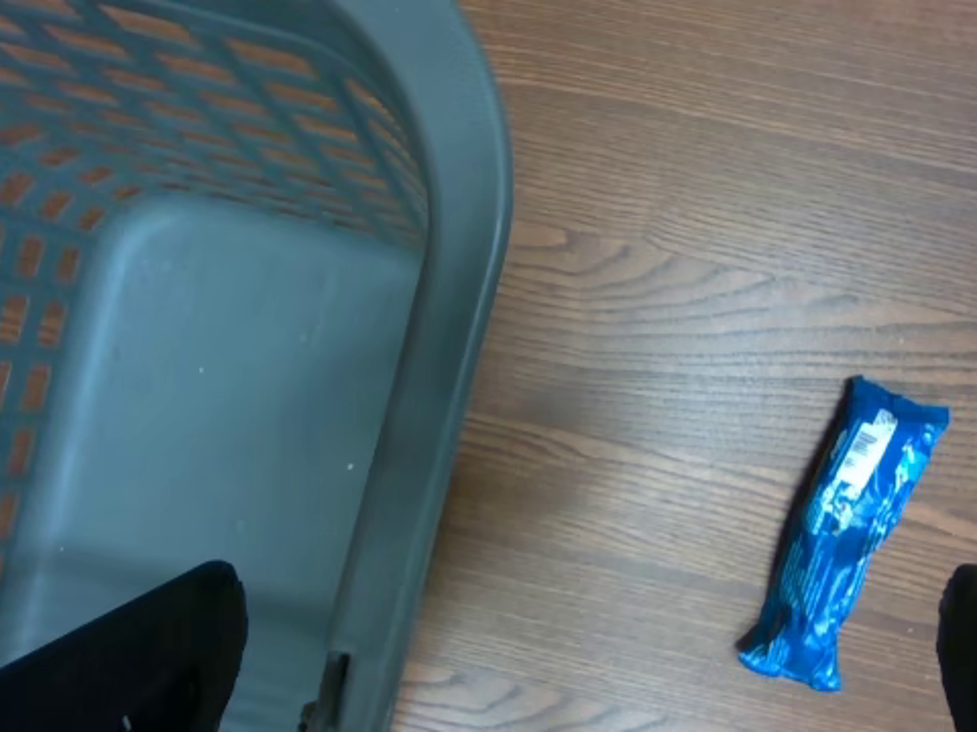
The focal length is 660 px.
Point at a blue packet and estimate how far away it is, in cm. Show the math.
Location: (845, 519)
Endpoints: (783, 676), (898, 398)
Size in the image = sqrt((898 - 783)**2 + (676 - 398)**2) = 301 px
Actual size ~ 18.0 cm
Depth = focal length * actual size / size in the image = 660 * 18.0 / 301 = 39.5 cm
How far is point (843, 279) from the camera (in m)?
0.415
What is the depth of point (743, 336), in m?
0.415
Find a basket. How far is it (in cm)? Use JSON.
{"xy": [198, 153], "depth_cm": 32.0}
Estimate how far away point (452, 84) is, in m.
0.133
